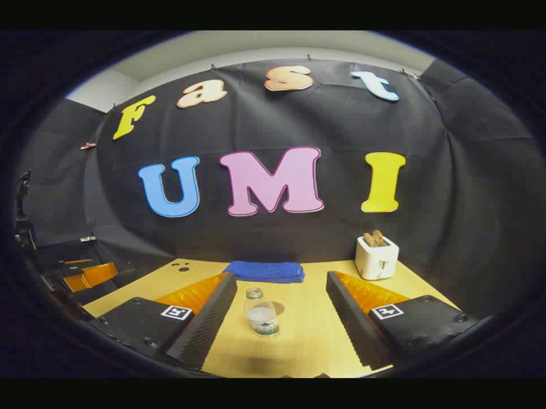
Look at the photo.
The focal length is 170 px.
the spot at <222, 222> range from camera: 0.686 m
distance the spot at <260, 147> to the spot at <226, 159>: 0.134 m
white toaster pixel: <377, 257>
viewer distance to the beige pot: Not found
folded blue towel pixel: <267, 270>
